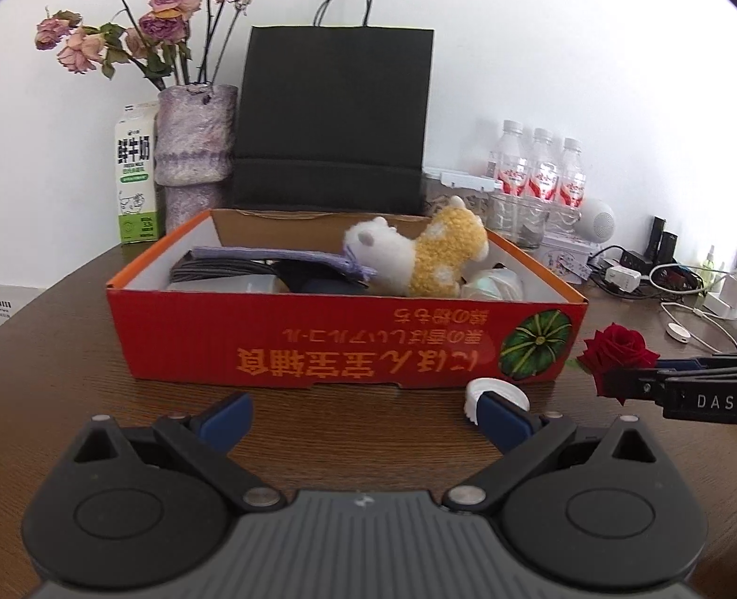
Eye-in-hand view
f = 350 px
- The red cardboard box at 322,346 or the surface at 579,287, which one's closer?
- Pretty sure it's the red cardboard box at 322,346.
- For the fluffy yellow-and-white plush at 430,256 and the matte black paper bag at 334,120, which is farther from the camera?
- I'd go with the matte black paper bag.
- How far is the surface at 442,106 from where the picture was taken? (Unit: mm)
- Approximately 503 mm.
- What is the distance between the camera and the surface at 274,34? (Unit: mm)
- About 365 mm from the camera.
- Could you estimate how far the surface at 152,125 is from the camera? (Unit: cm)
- Looks like 41.7 cm.
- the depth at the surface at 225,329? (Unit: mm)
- I'd say 191 mm.
